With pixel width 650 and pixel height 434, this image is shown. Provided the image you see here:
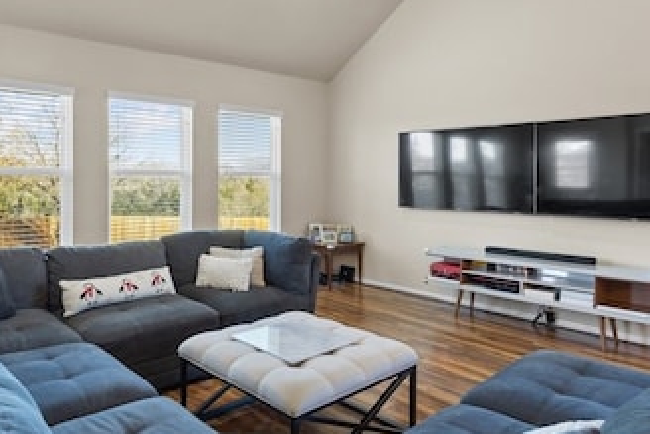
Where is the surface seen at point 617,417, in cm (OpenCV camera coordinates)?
(65, 44, 126)

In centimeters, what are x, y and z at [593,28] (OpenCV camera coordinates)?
(212, -153, 420)

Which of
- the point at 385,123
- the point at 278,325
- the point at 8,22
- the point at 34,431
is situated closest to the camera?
the point at 34,431

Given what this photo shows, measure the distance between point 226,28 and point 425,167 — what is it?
7.94 feet

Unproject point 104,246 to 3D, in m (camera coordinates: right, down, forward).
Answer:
(-1.54, 0.20, 3.35)

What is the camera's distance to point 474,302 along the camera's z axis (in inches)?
200

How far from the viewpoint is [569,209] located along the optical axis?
4.41 m

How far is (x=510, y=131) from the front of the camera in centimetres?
466

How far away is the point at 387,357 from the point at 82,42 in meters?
3.56

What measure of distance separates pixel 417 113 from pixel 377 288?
196cm

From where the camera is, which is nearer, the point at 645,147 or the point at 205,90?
the point at 645,147

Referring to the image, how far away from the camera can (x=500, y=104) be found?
476 centimetres

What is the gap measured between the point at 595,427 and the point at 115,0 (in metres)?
4.06

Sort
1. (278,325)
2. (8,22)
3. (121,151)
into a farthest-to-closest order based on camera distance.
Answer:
1. (121,151)
2. (8,22)
3. (278,325)

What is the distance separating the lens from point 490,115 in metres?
4.83

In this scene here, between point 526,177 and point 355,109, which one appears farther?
point 355,109

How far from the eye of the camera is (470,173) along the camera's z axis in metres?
4.94

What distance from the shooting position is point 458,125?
16.6 feet

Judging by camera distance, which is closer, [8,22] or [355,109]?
[8,22]

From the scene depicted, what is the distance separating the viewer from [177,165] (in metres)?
4.89

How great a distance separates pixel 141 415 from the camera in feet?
5.98

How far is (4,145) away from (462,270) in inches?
158

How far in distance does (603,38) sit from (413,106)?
179 cm
